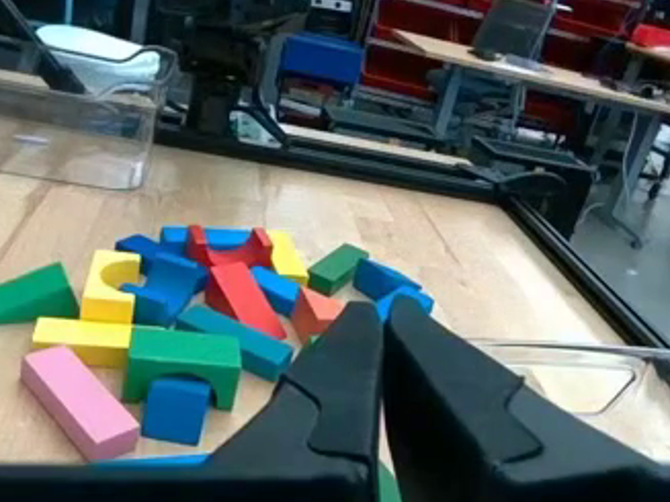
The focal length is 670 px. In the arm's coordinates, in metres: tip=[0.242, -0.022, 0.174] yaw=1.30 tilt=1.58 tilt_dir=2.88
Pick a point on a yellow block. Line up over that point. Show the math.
Yellow block: pixel (103, 304)
Going straight down, the gripper lands: below the image
Offset right in the image ≈ -0.106 m
Offset up in the image ≈ 0.244 m
Image right, in the arm's axes = (cos(yaw), sin(yaw)) = (cos(1.30), sin(1.30)) = (0.267, 0.964)
Image up, in the arm's axes = (-sin(yaw), cos(yaw)) = (-0.964, 0.267)
Move = offset right × image right + offset up × image up = -0.106 × (0.267, 0.964) + 0.244 × (-0.964, 0.267) = (-0.264, -0.037) m
Goal = tip + move = (0.242, -0.022) + (-0.264, -0.037) = (-0.022, -0.059) m
Distance to move = √((-0.264)² + (-0.037)²) = 0.267 m
Lined up to begin with (within 0.02 m)? 0.267 ≥ 0.02, so no
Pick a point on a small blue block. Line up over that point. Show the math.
Small blue block: pixel (177, 400)
Going straight down, the gripper lands: below the image
Offset right in the image ≈ -0.049 m
Offset up in the image ≈ 0.181 m
Image right, in the arm's axes = (cos(yaw), sin(yaw)) = (cos(1.30), sin(1.30)) = (0.267, 0.964)
Image up, in the arm's axes = (-sin(yaw), cos(yaw)) = (-0.964, 0.267)
Move = offset right × image right + offset up × image up = -0.049 × (0.267, 0.964) + 0.181 × (-0.964, 0.267) = (-0.188, 0.001) m
Goal = tip + move = (0.242, -0.022) + (-0.188, 0.001) = (0.054, -0.021) m
Distance to move = √((-0.188)² + 0.001²) = 0.188 m
Lined up to begin with (within 0.02 m)? 0.188 ≥ 0.02, so no
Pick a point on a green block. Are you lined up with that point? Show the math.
Green block: pixel (31, 298)
Going straight down, the gripper lands: below the image
Offset right in the image ≈ -0.150 m
Offset up in the image ≈ 0.252 m
Image right, in the arm's axes = (cos(yaw), sin(yaw)) = (cos(1.30), sin(1.30)) = (0.267, 0.964)
Image up, in the arm's axes = (-sin(yaw), cos(yaw)) = (-0.964, 0.267)
Move = offset right × image right + offset up × image up = -0.150 × (0.267, 0.964) + 0.252 × (-0.964, 0.267) = (-0.283, -0.077) m
Goal = tip + move = (0.242, -0.022) + (-0.283, -0.077) = (-0.041, -0.099) m
Distance to move = √((-0.283)² + (-0.077)²) = 0.293 m
Lined up (within 0.02 m)? 0.293 ≥ 0.02, so no
